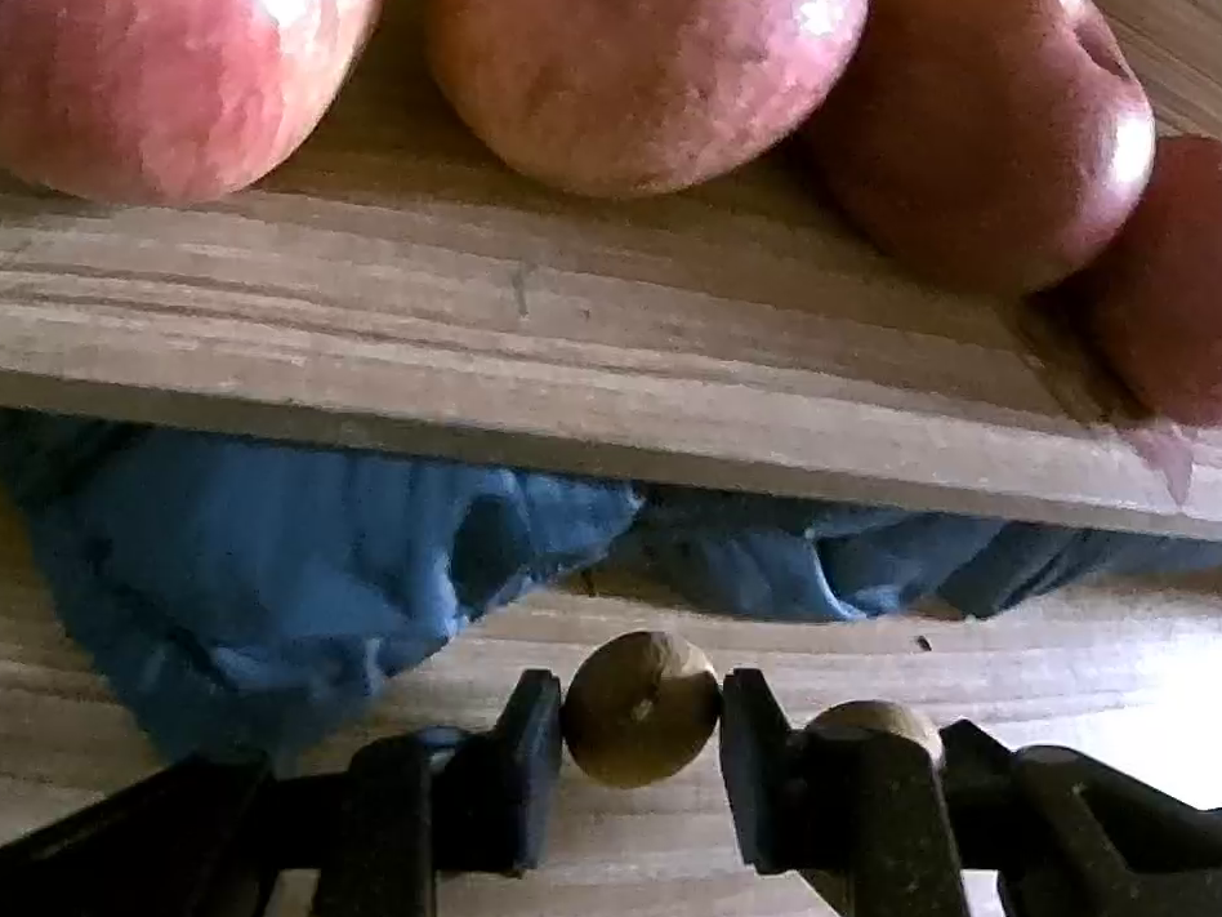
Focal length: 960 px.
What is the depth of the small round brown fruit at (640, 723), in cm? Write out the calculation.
Actual span: about 2.5 cm
Edges: (640, 631), (640, 787)
Span in pixels = 787 - 631 = 156 px
Distance = focal length * actual span / span in pixels = 960 * 2.5 / 156 = 15.4 cm
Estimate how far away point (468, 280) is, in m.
0.137
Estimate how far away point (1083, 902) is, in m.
0.067
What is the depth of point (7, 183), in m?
0.113
